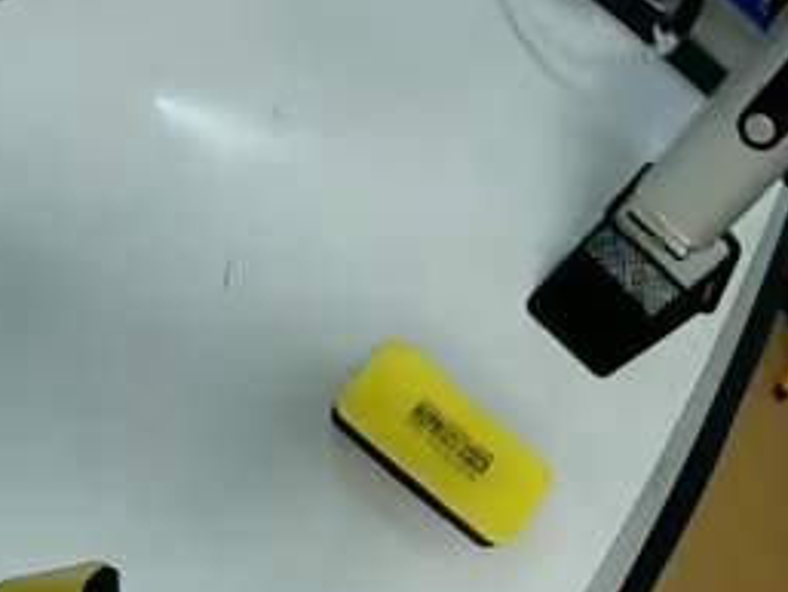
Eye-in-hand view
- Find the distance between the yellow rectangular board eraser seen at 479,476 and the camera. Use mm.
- 305 mm
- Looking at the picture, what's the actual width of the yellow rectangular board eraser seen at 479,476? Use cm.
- 5.1 cm
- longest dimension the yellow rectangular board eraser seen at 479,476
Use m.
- 0.109 m
